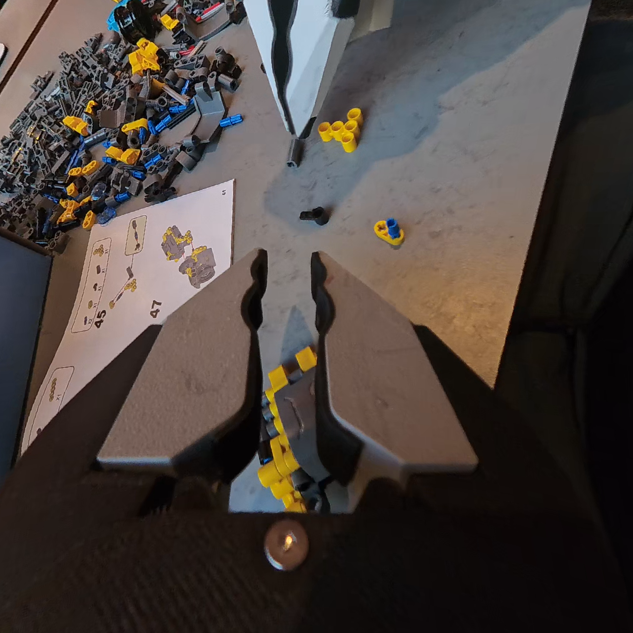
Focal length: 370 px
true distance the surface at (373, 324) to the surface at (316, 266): 1.4 inches
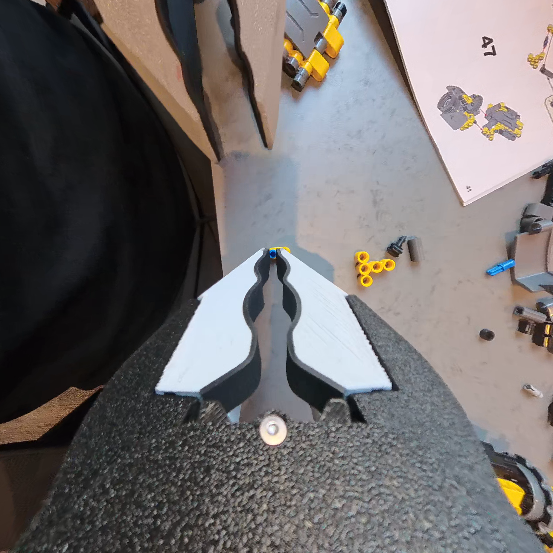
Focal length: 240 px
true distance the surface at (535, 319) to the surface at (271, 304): 7.0 inches
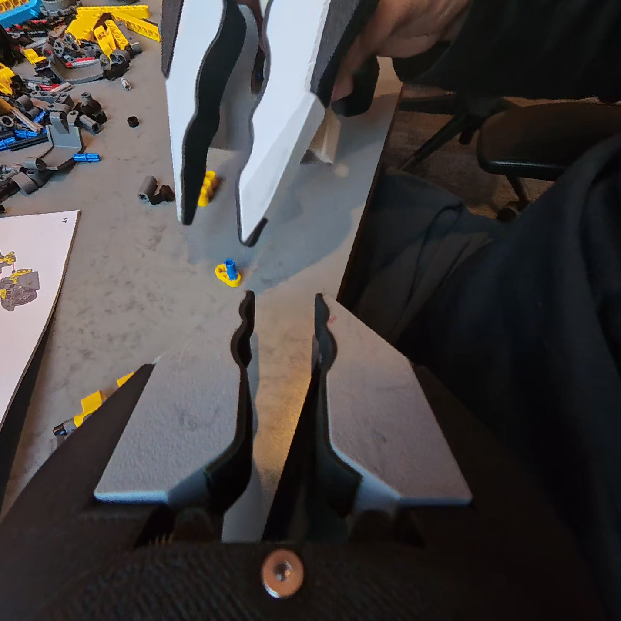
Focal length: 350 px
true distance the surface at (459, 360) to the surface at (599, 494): 3.0 inches
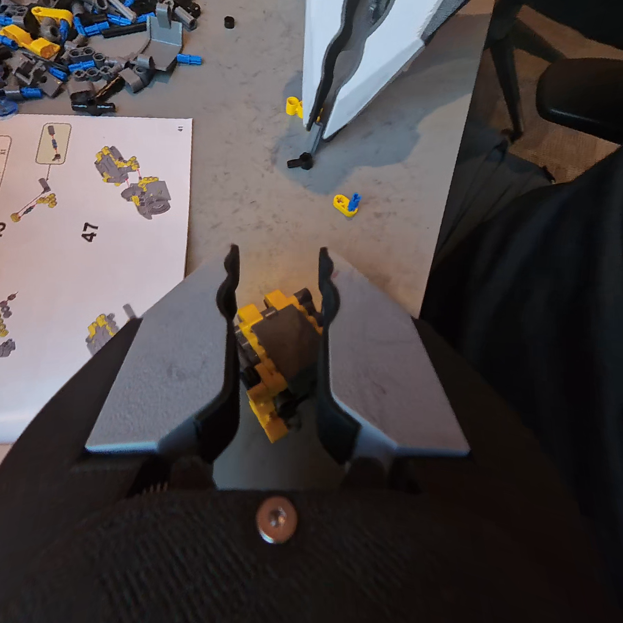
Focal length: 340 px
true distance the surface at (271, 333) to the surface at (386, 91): 7.6 inches
